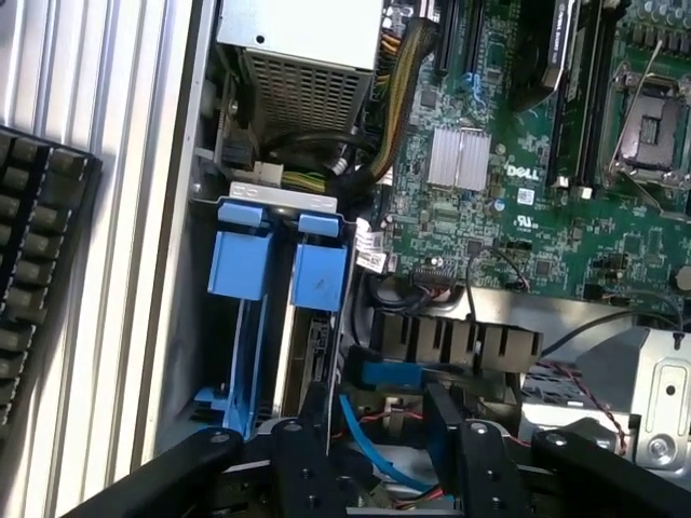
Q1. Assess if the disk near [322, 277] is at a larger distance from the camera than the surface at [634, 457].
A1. No

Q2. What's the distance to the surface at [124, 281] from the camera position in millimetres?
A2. 324 mm

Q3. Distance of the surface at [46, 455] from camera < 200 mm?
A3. No

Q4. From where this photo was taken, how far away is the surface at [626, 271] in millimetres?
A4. 341 mm

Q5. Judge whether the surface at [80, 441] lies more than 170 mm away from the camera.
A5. Yes

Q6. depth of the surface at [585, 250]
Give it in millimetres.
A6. 337 mm

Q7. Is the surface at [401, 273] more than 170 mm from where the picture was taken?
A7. Yes

